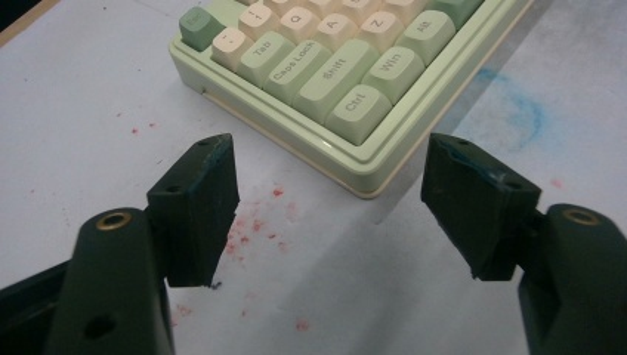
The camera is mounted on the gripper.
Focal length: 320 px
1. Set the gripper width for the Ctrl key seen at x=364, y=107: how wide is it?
0.022 meters.
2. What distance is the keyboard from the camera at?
0.132 meters.
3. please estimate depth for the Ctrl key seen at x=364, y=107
0.123 meters.
